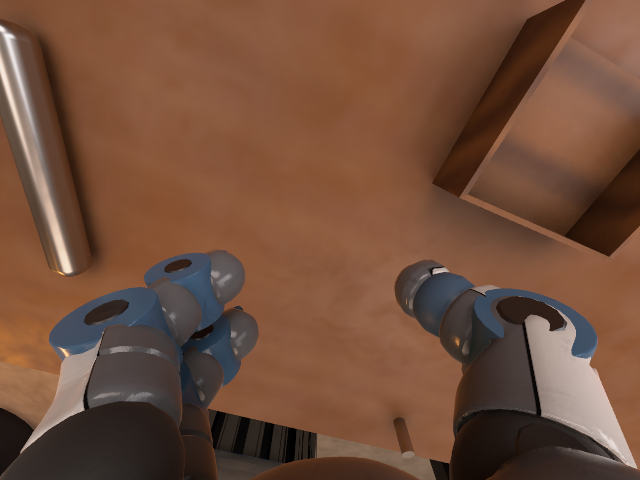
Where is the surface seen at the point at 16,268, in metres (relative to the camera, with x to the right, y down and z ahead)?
(-0.220, 0.021, 0.187)

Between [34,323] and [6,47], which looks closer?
[6,47]

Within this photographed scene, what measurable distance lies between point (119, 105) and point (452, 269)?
238 millimetres

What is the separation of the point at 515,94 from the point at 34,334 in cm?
37.0

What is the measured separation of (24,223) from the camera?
17.3 centimetres

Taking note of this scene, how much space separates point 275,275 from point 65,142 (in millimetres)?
150

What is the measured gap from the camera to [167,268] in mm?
88

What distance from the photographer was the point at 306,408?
0.846 ft

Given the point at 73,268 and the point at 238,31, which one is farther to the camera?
the point at 73,268

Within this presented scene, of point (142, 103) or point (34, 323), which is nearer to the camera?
point (142, 103)

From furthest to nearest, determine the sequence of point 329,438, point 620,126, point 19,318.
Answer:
point 329,438, point 19,318, point 620,126

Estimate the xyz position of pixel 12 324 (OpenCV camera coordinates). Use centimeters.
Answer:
(-24.8, 6.8, 20.9)

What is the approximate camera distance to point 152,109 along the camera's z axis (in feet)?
0.48

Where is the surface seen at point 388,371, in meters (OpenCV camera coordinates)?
(0.063, 0.121, 0.238)

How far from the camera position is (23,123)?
5.17 inches

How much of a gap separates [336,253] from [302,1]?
0.14 metres

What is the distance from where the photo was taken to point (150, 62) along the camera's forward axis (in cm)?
13.7

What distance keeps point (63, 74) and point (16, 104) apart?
0.090 ft

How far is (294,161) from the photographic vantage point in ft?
0.52

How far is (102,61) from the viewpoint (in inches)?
5.37

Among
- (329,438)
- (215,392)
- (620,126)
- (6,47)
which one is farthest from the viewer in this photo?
(329,438)

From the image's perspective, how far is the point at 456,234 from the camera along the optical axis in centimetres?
18.1

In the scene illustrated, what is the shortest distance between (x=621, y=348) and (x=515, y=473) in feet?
1.03
